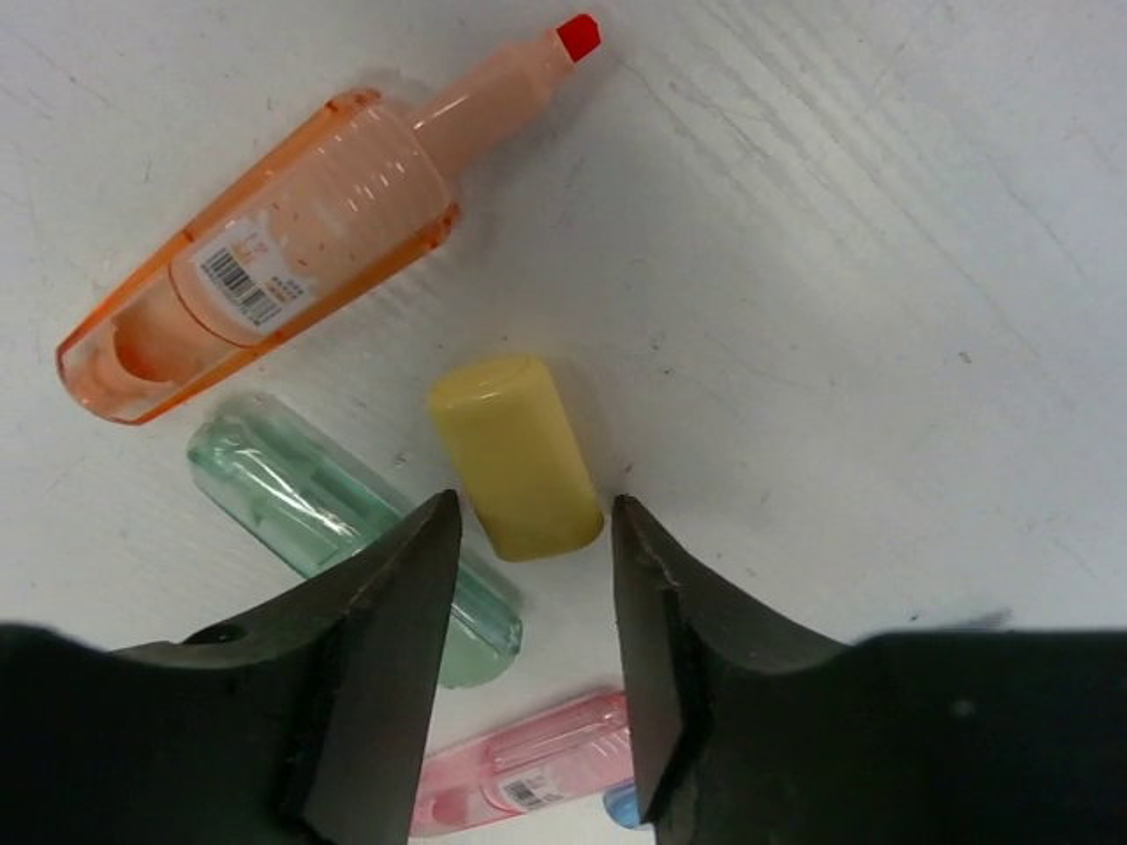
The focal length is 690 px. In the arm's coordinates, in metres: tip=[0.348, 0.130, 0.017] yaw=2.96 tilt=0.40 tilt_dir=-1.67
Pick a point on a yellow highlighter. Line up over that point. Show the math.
Yellow highlighter: at (499, 414)
Spot straight below the gripper: (534, 509)
Error right in the image ≈ -0.004 m
Error up in the image ≈ 0.030 m
Image right, in the arm's axes = (cos(yaw), sin(yaw)) = (cos(2.96), sin(2.96)) = (-0.984, 0.181)
Image up, in the arm's axes = (-sin(yaw), cos(yaw)) = (-0.181, -0.984)
Move = error right · image right + error up · image up = -0.004 · (-0.984, 0.181) + 0.030 · (-0.181, -0.984) = (-0.001, -0.030) m
Target = tip + move = (0.348, 0.130) + (-0.001, -0.030) = (0.347, 0.100) m
Distance to move = √((-0.001)² + (-0.030)²) = 0.030 m
Lined up before the move (within 0.02 m)? 0.030 ≥ 0.02, so no
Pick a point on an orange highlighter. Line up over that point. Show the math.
Orange highlighter: at (349, 201)
Spot straight below the gripper: (534, 509)
Error right in the image ≈ -0.026 m
Error up in the image ≈ 0.066 m
Image right, in the arm's axes = (cos(yaw), sin(yaw)) = (cos(2.96), sin(2.96)) = (-0.984, 0.181)
Image up, in the arm's axes = (-sin(yaw), cos(yaw)) = (-0.181, -0.984)
Move = error right · image right + error up · image up = -0.026 · (-0.984, 0.181) + 0.066 · (-0.181, -0.984) = (0.014, -0.070) m
Target = tip + move = (0.348, 0.130) + (0.014, -0.070) = (0.362, 0.060) m
Distance to move = √(0.014² + (-0.070)²) = 0.071 m
Lined up before the move (within 0.02 m)? 0.071 ≥ 0.02, so no
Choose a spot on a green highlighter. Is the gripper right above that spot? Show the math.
Green highlighter: at (314, 506)
Spot straight below the gripper: (534, 509)
Error right in the image ≈ -0.044 m
Error up in the image ≈ 0.004 m
Image right, in the arm's axes = (cos(yaw), sin(yaw)) = (cos(2.96), sin(2.96)) = (-0.984, 0.181)
Image up, in the arm's axes = (-sin(yaw), cos(yaw)) = (-0.181, -0.984)
Move = error right · image right + error up · image up = -0.044 · (-0.984, 0.181) + 0.004 · (-0.181, -0.984) = (0.043, -0.012) m
Target = tip + move = (0.348, 0.130) + (0.043, -0.012) = (0.391, 0.118) m
Distance to move = √(0.043² + (-0.012)²) = 0.045 m
Lined up (within 0.02 m)? 0.045 ≥ 0.02, so no
